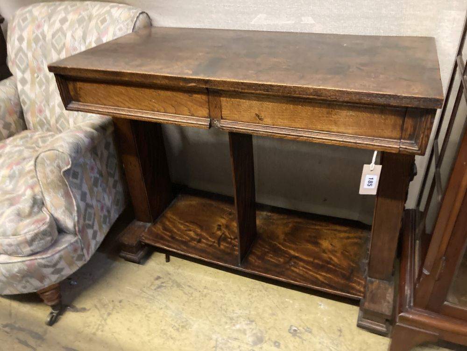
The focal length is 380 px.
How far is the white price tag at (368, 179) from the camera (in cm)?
92.4
